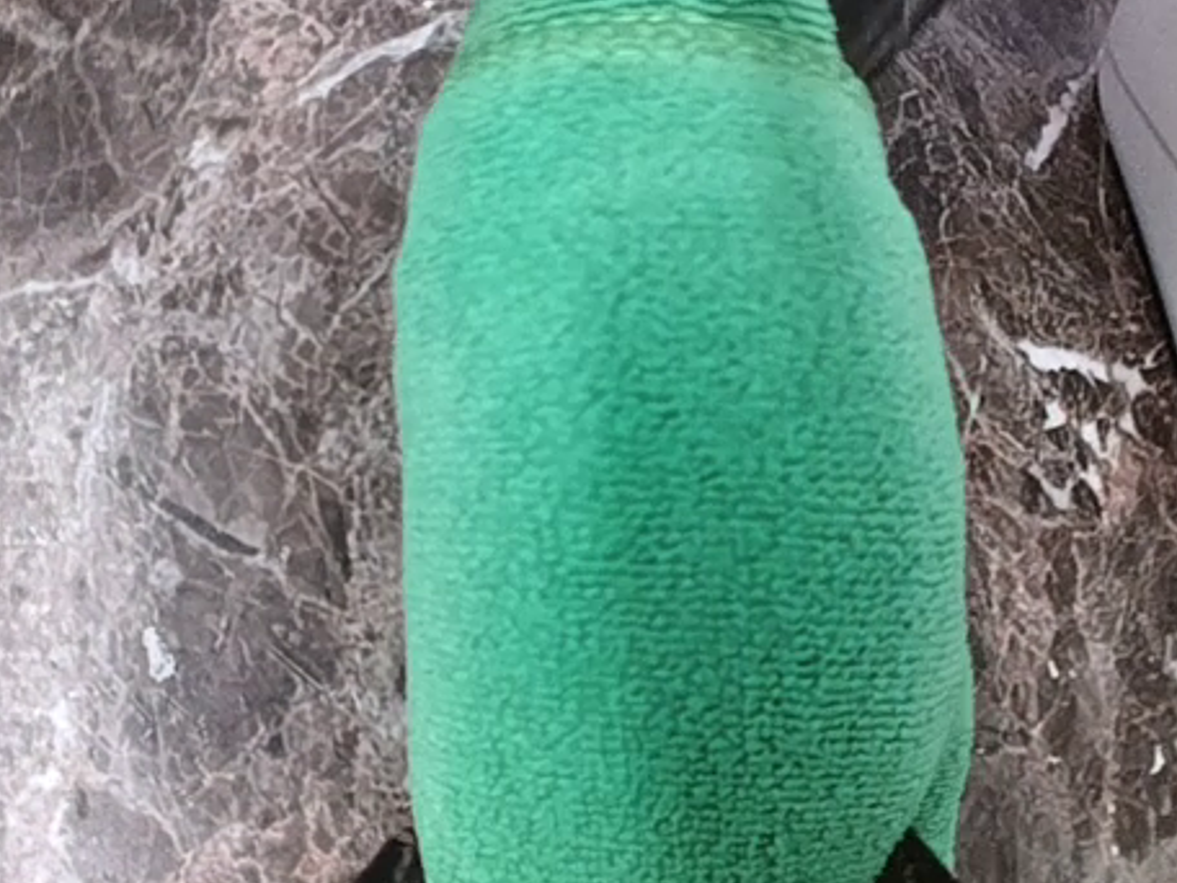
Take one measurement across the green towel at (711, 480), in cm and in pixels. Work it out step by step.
True span ~ 5.0 cm
Edges: (406, 490), (961, 472)
Apparent span = sqrt((961 - 406)**2 + (490 - 472)**2) = 555 px
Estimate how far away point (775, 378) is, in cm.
7.1
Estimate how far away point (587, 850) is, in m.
0.065
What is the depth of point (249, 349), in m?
0.129
